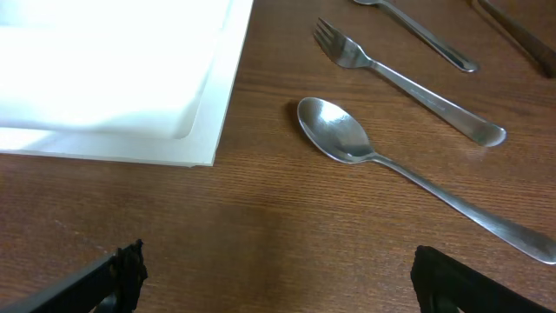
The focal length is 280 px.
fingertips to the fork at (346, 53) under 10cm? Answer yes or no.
No.
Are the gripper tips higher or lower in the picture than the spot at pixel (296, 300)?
Higher.
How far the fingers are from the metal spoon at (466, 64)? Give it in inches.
Approximately 10.9in.
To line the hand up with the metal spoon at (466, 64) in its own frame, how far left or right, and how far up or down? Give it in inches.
7.1in to the right, then 1.6in up.
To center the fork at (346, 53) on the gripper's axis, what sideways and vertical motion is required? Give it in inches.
2.6in to the right, then 1.9in up.
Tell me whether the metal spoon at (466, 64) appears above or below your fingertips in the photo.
Above.
